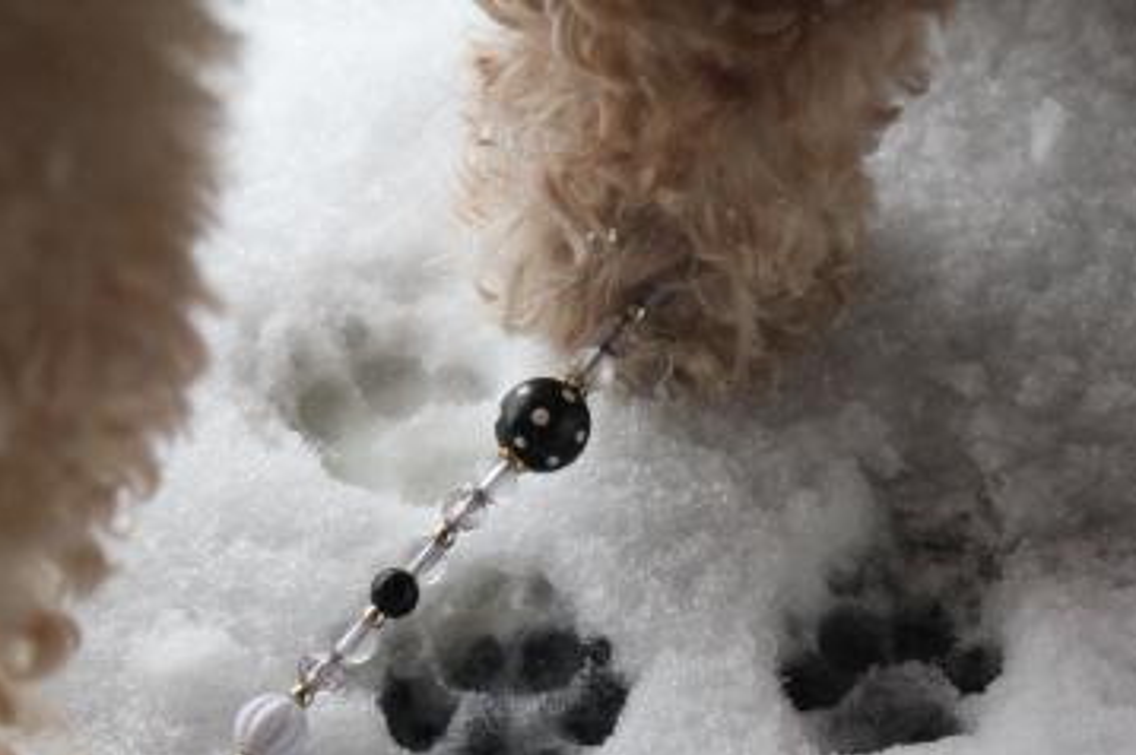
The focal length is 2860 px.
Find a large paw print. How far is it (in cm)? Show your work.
Location: (502, 699)
Edge pixels: (379, 702), (626, 696)
Span in pixels = sqrt((626 - 379)^2 + (702 - 696)^2) = 247 px
Physical span: about 5.0 cm
Distance from the camera = focal length * physical span / span in pixels = 2860 * 5.0 / 247 = 57.9 cm
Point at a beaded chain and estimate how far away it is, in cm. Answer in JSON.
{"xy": [395, 591], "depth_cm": 53.4}
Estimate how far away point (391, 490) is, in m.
0.599
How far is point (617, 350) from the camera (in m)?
0.590
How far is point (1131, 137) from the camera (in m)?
0.636
